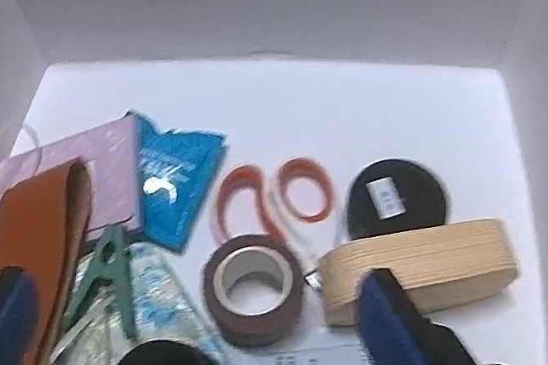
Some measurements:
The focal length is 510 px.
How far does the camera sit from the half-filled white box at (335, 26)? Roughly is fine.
0.28 meters from the camera.
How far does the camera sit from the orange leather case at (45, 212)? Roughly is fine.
0.23 meters from the camera.
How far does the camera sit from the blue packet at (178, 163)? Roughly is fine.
0.26 meters from the camera.
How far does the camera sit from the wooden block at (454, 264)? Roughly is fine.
0.17 meters from the camera.
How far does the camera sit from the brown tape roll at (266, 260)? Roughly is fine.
0.20 meters from the camera.
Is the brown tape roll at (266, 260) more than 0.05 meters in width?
No
